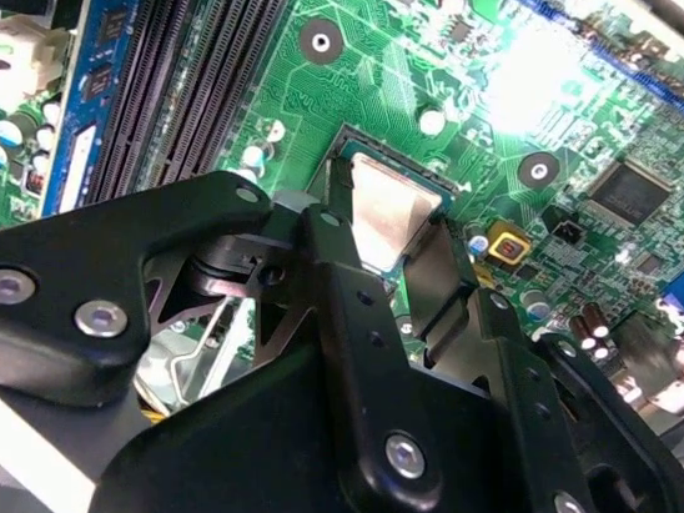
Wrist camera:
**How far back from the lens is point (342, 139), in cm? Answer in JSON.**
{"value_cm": 14.8}

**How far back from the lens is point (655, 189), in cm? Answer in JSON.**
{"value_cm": 15.1}

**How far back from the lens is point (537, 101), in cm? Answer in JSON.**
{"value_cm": 13.9}

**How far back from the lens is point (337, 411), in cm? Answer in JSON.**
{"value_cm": 7.1}

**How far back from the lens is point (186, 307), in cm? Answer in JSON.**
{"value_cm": 10.7}

